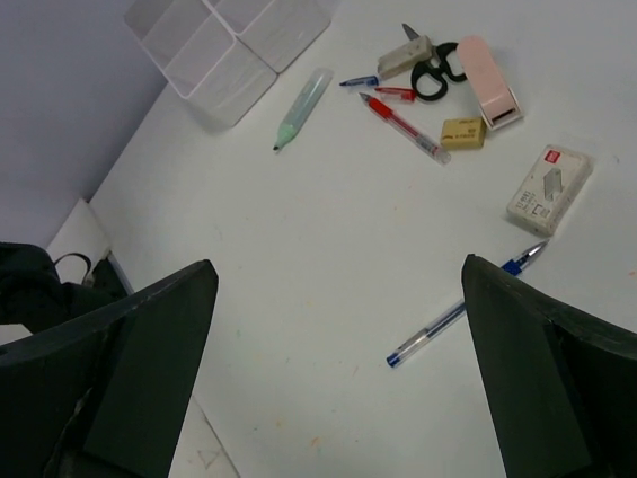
Prompt: Which way should the camera turn, left or right, for the yellow eraser to still be visible after whatever is at the centre of the current view has left the frame?
Response: right

Prompt: Moving sideways at a steady speed, the yellow eraser would exit the picture slowest by heading which way, left or right?
Response: left

